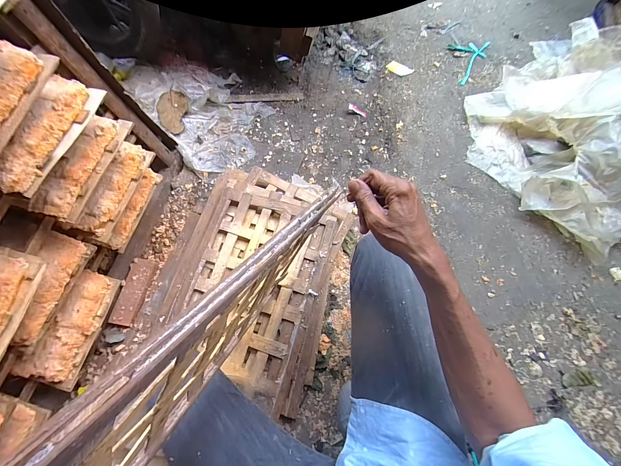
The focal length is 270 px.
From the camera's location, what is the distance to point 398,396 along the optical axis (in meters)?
0.413

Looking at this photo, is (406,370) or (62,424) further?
(406,370)

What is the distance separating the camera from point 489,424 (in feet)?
1.018

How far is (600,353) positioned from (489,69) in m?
1.020

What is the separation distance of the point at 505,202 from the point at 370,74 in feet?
2.177

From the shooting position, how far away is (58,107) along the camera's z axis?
436mm

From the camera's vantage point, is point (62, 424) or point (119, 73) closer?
point (62, 424)

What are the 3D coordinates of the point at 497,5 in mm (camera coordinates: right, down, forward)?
(806, -978, 1159)

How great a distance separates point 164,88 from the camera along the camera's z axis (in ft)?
2.928

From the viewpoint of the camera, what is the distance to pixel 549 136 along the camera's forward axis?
0.897 m

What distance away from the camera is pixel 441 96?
100.8cm

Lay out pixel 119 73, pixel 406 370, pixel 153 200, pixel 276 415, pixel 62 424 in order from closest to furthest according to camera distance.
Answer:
pixel 62 424 → pixel 406 370 → pixel 276 415 → pixel 153 200 → pixel 119 73

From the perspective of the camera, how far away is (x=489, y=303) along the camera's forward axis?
745 mm

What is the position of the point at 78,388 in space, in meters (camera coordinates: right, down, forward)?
(-0.566, 0.379, 0.653)

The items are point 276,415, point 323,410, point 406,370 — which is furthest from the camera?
point 323,410

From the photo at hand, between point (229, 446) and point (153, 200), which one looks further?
point (153, 200)

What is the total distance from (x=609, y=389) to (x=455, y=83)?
1.042m

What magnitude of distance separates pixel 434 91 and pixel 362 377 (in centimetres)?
103.9

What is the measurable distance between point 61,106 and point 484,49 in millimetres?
1394

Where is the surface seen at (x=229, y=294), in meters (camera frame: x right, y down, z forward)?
(-0.058, 0.044, 0.193)

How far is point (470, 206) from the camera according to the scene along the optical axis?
33.30 inches

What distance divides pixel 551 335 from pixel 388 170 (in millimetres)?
636

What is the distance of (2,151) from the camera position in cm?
39.2
